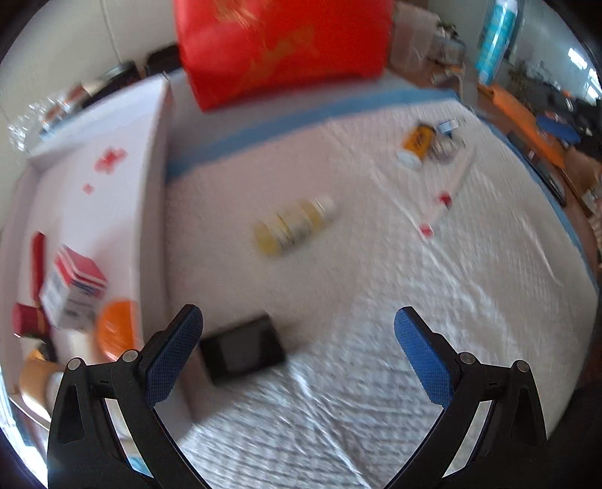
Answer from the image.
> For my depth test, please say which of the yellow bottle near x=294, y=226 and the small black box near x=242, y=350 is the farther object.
yellow bottle
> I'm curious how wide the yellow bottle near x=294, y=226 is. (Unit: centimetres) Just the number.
2.2
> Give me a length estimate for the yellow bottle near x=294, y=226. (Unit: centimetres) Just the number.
5.6
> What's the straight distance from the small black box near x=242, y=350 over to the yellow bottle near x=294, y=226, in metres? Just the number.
0.076
